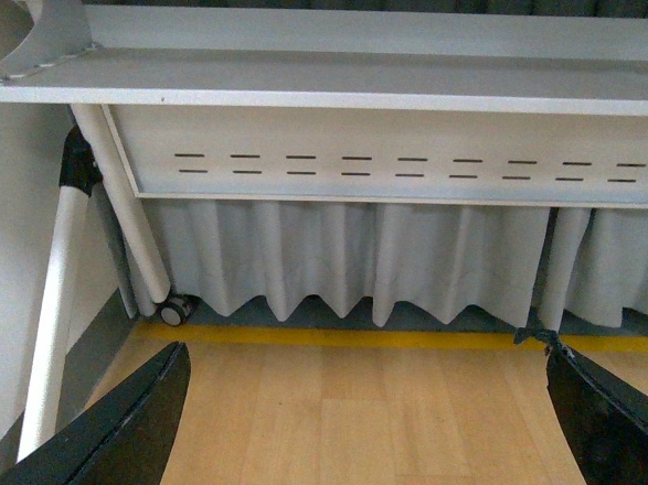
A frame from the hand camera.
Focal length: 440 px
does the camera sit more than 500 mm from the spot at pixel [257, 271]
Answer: Yes.
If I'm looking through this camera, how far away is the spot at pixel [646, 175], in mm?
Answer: The depth is 726 mm.
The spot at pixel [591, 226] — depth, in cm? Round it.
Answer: Around 82 cm.
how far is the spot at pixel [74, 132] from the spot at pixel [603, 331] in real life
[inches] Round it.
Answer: Somewhere around 42 in.
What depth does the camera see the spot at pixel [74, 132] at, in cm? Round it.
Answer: Roughly 65 cm.
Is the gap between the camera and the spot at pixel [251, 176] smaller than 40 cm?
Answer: No.
